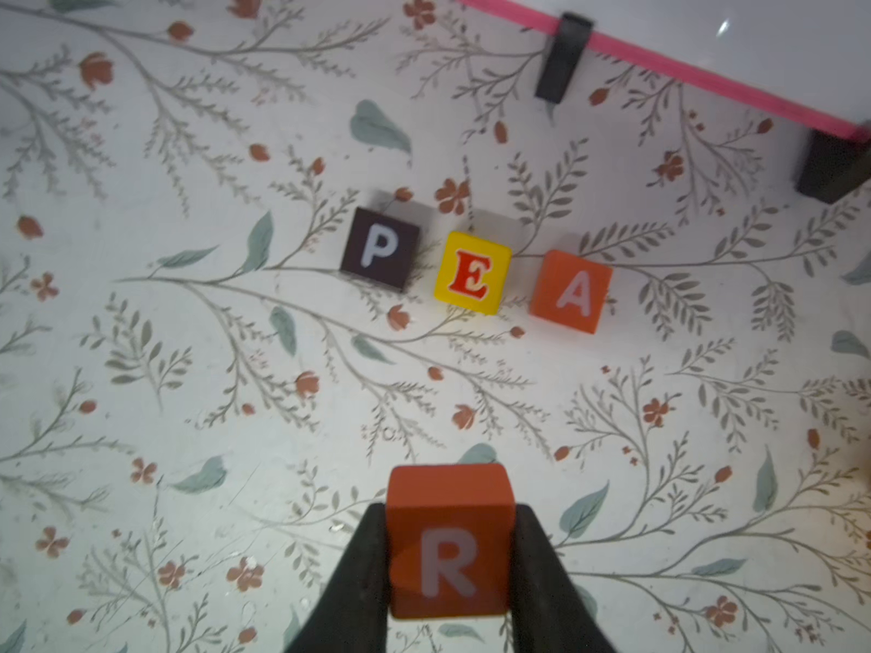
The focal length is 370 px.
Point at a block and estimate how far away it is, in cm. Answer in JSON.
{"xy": [449, 504], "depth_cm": 8.1}
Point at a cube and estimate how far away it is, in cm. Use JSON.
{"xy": [572, 284], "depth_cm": 16.6}
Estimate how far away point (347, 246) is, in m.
0.16
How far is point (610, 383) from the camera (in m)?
0.18
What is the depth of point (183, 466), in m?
0.18
